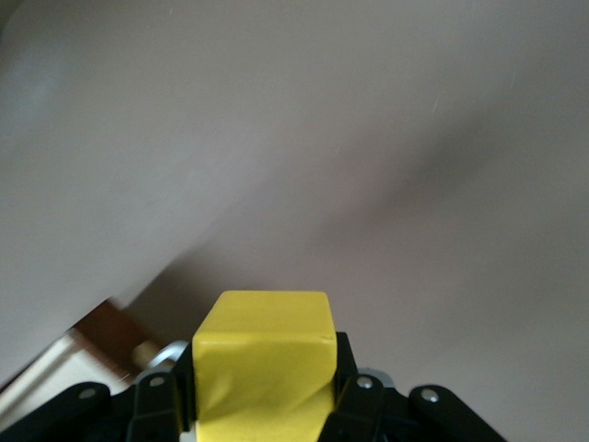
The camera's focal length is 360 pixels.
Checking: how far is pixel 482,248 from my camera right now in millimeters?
471 mm.

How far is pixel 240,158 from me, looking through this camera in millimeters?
455 mm.

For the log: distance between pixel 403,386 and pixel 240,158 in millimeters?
402 mm.

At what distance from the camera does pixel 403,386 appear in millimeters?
523 mm.

